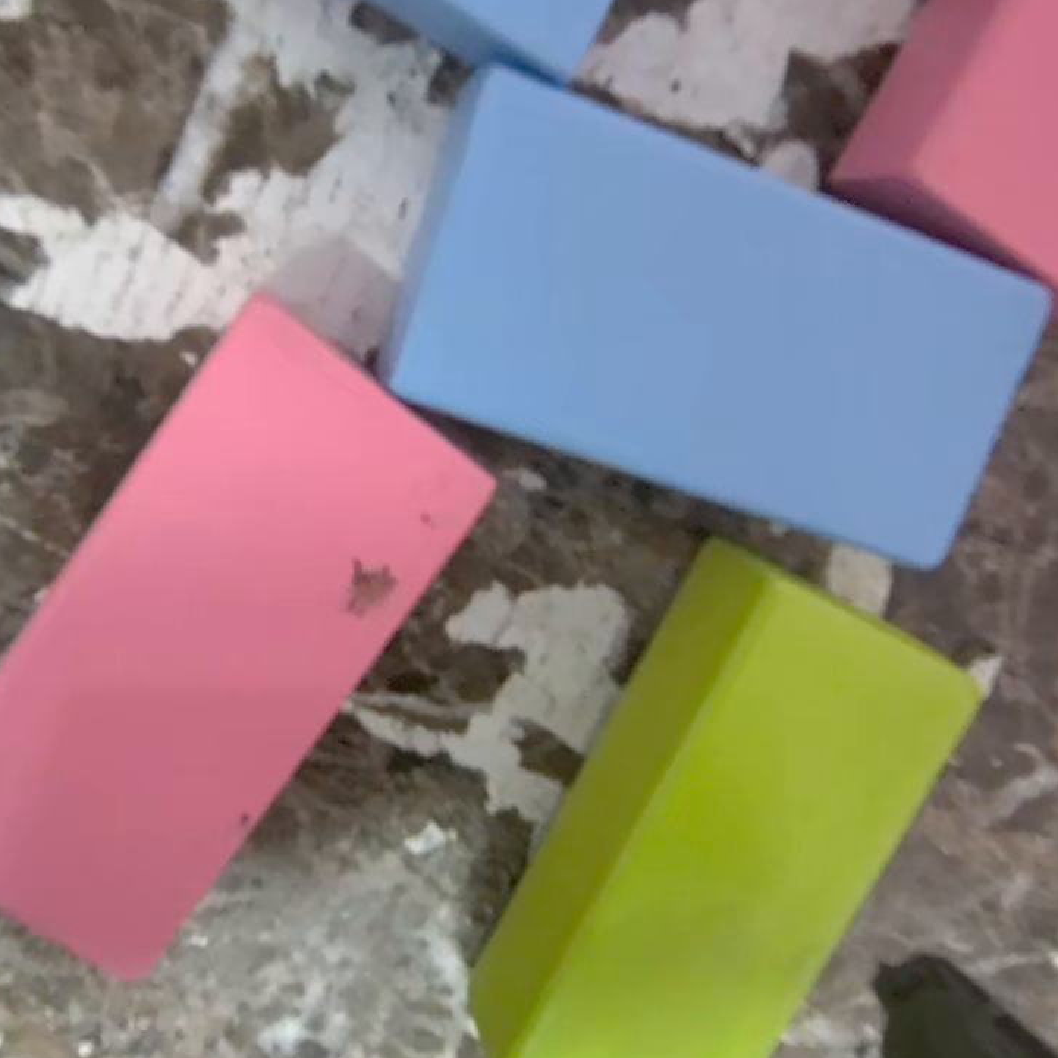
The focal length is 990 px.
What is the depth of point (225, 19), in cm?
9.7
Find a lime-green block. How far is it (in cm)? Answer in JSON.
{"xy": [746, 799], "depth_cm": 10.4}
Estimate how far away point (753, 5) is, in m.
0.103
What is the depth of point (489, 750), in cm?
11.7
